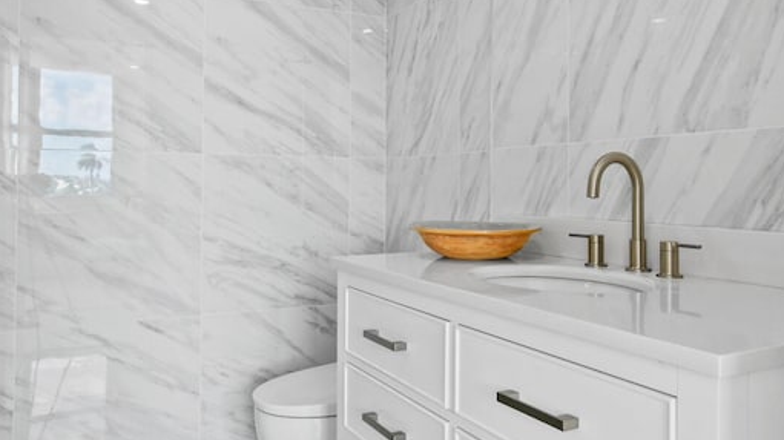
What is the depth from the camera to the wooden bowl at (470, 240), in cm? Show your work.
Opposite edges: (415, 229), (539, 231)
True size parallel to the image plane ≈ 30.7 cm
Apparent size = √((539 − 415)² + (231 − 229)²) = 124 px
Focal length ≈ 750 px
Distance = focal length × true size / apparent size = 750 × 30.7 / 124 = 185.7 cm
